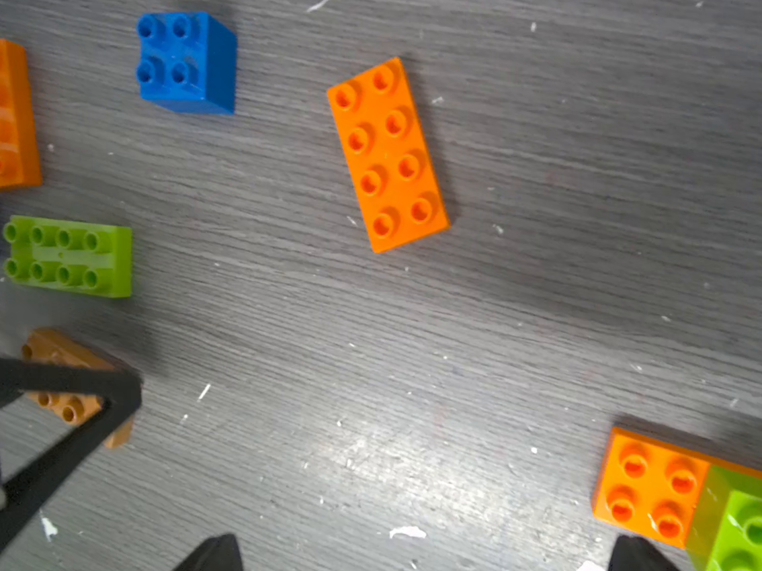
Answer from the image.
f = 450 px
To pass between the orange oblong base brick at column 373, row 108 and the blue brick at column 185, row 72 without going around either, which side of the orange oblong base brick at column 373, row 108 should the fingers skim past, right or left?
A) left
B) right

A) left

Seen from behind a backlit sign showing this photo, does the green brick at column 74, row 256 appear to the left or right of the orange oblong base brick at column 373, row 108?
A) left
B) right

B) right

Treated as a south-up map, would the green brick at column 74, row 256 lie to the north of the orange oblong base brick at column 373, row 108?
A) no
B) yes

B) yes

To shove the green brick at column 74, row 256 toward the middle of the image, which side of it do you press on, right or left?
A) right
B) left

B) left

